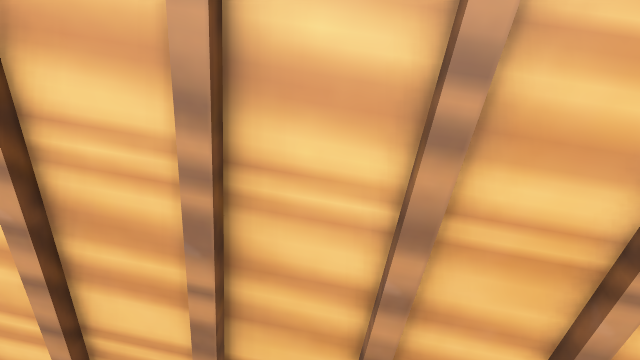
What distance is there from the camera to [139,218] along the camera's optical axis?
0.259 metres

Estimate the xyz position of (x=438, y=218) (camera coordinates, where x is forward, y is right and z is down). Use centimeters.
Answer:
(20.7, 6.5, 2.1)

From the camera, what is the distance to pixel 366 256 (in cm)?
24.8

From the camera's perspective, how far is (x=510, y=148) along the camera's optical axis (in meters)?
0.199

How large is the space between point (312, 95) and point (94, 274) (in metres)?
0.229

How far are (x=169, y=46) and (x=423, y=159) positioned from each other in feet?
0.446

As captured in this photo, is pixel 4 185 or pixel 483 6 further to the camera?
pixel 4 185

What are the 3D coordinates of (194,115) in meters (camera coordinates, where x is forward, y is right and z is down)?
(0.196, -0.065, -0.034)

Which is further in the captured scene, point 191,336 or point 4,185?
point 191,336

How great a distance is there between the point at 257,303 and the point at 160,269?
0.251ft

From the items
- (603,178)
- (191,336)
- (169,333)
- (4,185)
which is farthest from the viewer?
(169,333)

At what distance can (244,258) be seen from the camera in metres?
0.264

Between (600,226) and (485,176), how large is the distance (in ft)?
0.242

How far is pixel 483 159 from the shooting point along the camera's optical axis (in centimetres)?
20.4

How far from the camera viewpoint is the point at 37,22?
20.1 centimetres

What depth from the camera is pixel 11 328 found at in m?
0.346

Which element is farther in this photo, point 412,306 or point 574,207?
point 412,306

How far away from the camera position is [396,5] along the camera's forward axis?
0.174 m

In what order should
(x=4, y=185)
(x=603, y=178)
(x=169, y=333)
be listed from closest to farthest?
1. (x=603, y=178)
2. (x=4, y=185)
3. (x=169, y=333)

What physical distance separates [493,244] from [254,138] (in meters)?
0.158

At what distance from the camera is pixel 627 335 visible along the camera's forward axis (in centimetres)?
22.9

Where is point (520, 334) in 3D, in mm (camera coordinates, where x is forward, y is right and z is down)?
(263, 140, 108)

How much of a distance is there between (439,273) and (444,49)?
0.465ft
